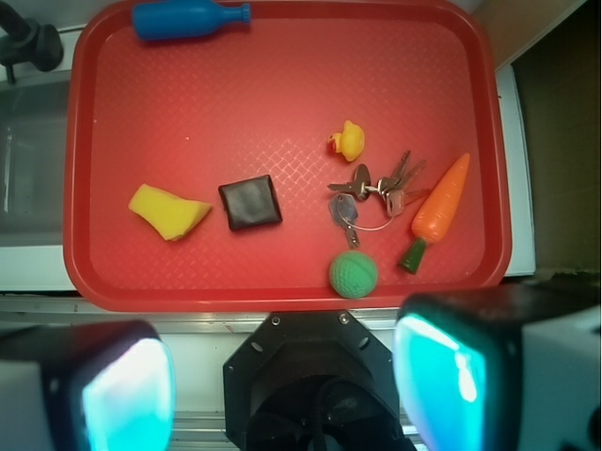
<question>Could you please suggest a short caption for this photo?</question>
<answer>Assorted small objects on a tray</answer>
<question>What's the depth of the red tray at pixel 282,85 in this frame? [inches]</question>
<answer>12.3 inches from the camera.</answer>
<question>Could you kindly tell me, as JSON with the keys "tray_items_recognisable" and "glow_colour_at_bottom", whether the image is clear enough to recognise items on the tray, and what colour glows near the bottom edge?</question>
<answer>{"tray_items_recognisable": true, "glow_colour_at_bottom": "cyan"}</answer>
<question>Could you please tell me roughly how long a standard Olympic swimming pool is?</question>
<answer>A standard Olympic swimming pool is 50 metres long.</answer>
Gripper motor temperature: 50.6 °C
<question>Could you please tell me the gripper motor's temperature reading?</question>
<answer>The gripper motor's temperature reading is 50.6 °C.</answer>
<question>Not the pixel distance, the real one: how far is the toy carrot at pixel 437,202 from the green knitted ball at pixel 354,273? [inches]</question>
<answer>Estimated: 4.3 inches.</answer>
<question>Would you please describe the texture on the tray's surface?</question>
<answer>A fine, raised crisscross pattern</answer>
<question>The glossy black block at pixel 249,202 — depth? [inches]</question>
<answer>The glossy black block at pixel 249,202 sits about 11.4 inches away.</answer>
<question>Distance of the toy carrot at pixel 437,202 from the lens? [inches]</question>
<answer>Maybe 11.5 inches.</answer>
